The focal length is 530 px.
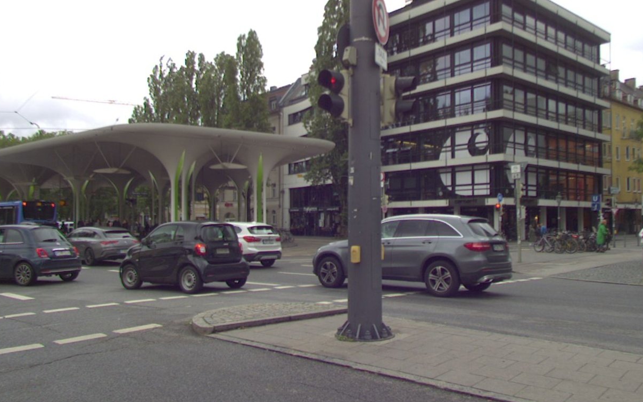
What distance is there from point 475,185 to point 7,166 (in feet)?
132

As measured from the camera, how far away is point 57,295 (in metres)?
11.7

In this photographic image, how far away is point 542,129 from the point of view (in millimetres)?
48921

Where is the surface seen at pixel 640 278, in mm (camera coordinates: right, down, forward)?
(9101, 2156, 15205)

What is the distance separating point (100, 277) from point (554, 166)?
44203 mm

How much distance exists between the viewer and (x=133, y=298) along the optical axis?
10822 mm

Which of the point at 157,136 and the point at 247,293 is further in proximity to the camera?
the point at 157,136

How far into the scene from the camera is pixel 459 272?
33.6ft

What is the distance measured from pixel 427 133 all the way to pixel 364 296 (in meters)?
41.2

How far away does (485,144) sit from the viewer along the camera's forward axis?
4631 centimetres

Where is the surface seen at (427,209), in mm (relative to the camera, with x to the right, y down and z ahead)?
(9878, 753, 49456)

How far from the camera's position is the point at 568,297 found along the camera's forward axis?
1097 cm

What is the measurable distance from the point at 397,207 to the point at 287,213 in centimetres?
2020

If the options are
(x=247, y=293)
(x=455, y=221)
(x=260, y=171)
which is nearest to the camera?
(x=455, y=221)

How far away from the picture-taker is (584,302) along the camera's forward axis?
1023 cm

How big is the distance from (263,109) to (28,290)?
2192 inches

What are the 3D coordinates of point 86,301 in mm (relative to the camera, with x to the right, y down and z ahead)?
(-4727, 1957, 10607)

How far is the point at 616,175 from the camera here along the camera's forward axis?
6235cm

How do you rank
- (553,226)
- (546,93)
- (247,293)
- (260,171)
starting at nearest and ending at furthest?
(247,293)
(260,171)
(546,93)
(553,226)

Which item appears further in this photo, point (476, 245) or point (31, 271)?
point (31, 271)

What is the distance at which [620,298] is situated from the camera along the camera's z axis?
1088cm

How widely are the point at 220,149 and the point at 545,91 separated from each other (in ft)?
107

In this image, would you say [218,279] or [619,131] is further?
[619,131]
